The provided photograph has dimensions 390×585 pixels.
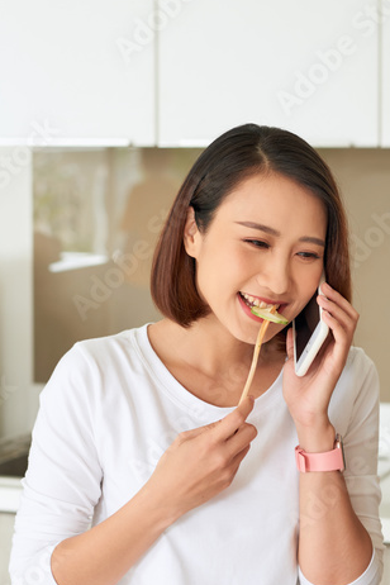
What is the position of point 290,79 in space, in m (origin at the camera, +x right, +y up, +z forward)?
(0.20, 0.44, 2.56)

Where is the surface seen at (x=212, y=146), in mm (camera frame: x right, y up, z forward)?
(21, 176, 1488)

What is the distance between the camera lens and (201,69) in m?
2.63

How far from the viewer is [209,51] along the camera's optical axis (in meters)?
2.62

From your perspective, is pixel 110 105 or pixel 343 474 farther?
pixel 110 105

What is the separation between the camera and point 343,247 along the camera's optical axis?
4.85ft

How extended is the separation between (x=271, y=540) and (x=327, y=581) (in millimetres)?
80

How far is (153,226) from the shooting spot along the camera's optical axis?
10.1ft

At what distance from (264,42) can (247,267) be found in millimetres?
1273

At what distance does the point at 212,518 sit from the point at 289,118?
1.31m

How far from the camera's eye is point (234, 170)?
144 cm

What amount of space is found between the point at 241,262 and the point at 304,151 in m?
0.16

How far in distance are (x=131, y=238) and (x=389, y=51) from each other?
90cm

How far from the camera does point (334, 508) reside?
1.40 metres

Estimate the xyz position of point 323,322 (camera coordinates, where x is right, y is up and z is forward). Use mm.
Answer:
(148, -34, 1422)

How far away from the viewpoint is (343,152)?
2927mm

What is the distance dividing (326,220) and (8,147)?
1874 mm

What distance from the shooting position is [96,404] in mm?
1449

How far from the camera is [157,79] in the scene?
8.73 feet

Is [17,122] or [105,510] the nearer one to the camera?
[105,510]

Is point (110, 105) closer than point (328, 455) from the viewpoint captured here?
No
